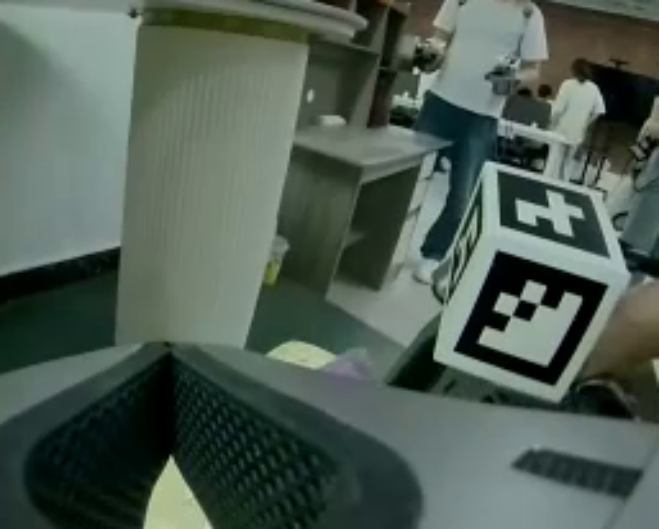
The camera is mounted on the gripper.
**Please tell me the depth of pixel [391, 345] as seen from the camera.**
Around 118.8 centimetres

**Which is at a greater distance from the camera, pixel [450, 96] or pixel [88, 337]?**
Pixel [450, 96]

**Tell me whether pixel [480, 121] is closer to the camera than pixel [316, 324]. Return a boolean.**
False

**What's the camera depth reading for pixel [21, 252]?**
Around 75.1 centimetres

**What distance is pixel [62, 347] from the camera at?**
Around 75.5 centimetres

**I'm wondering how far pixel [391, 345] is from pixel [62, 347].**
Around 86.3 centimetres

**How far off is pixel [450, 96] from pixel [21, 252]?**
Around 189.9 centimetres

